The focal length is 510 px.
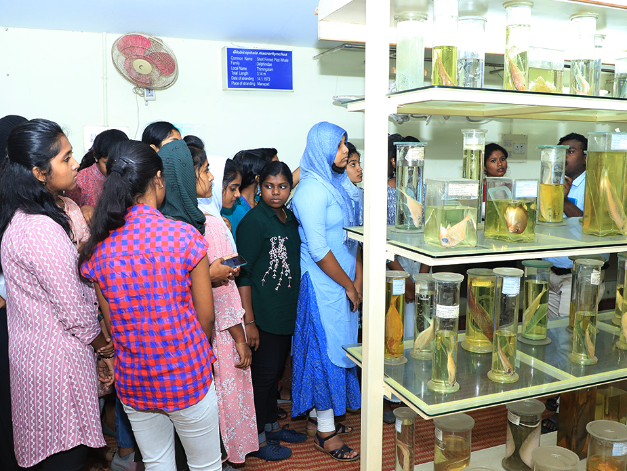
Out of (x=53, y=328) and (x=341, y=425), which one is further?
(x=341, y=425)

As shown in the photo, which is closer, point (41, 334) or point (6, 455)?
point (41, 334)

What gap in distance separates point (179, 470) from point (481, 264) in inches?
86.7

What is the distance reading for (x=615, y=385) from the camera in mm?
1999

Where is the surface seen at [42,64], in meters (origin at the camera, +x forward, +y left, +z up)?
(3.38, 1.80, 1.13)

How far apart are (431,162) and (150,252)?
3.33 meters

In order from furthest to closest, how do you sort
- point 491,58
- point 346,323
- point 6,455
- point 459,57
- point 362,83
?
point 362,83 → point 491,58 → point 346,323 → point 6,455 → point 459,57

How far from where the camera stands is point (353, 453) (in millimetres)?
2438

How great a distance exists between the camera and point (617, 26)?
5.58 feet

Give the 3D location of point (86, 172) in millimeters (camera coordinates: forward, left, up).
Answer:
(2708, 1208, 333)

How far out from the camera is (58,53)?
3408 mm

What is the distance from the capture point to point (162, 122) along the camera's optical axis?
2308 mm

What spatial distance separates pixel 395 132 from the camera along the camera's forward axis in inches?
165

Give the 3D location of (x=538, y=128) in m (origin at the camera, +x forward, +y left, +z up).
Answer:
(4.60, -2.05, 0.97)

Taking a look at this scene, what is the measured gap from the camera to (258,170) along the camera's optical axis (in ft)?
9.77

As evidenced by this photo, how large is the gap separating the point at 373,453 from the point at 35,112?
3.16 metres

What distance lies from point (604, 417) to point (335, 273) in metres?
1.24

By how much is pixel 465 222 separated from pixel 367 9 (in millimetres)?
642

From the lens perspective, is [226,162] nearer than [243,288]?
No

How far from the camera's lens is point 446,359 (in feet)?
4.80

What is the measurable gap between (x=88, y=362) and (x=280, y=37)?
2.75 meters

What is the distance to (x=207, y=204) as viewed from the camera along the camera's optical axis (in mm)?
2493

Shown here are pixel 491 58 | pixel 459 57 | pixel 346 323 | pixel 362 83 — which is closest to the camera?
pixel 459 57
